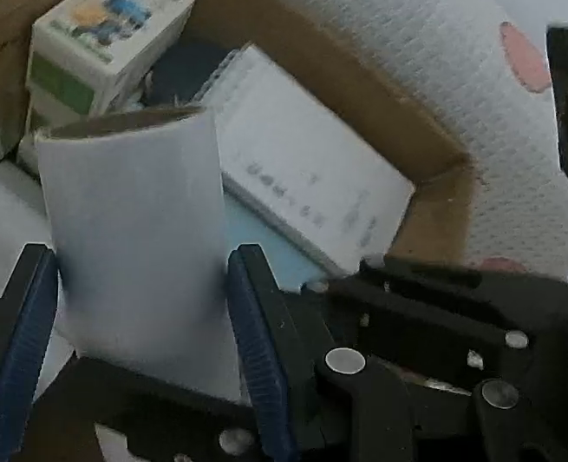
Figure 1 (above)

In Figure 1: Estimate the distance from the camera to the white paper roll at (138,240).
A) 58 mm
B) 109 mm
B)
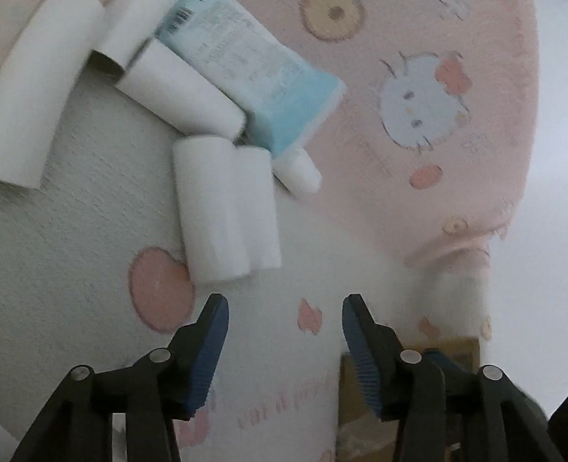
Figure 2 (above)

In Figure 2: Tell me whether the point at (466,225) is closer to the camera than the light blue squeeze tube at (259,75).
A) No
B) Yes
A)
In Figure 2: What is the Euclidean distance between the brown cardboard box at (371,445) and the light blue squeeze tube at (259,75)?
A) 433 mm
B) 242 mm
A)
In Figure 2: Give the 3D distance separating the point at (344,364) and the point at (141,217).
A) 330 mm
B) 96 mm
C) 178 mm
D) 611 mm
A)
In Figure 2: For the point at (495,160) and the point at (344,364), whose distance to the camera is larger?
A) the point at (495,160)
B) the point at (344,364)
A)
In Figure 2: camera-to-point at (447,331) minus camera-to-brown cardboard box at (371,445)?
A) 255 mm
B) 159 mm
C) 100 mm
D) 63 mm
A)
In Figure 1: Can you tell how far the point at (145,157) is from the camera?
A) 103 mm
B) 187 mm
A)
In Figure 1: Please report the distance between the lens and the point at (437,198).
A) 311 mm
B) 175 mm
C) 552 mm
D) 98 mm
A)
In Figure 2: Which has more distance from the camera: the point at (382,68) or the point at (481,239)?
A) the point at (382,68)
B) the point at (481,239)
B)
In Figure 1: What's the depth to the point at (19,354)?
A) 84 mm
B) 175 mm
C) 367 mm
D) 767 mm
A)
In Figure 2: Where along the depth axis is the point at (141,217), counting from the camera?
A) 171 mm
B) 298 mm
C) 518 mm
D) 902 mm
A)
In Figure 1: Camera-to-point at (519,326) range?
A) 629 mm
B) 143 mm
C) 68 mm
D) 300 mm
B)
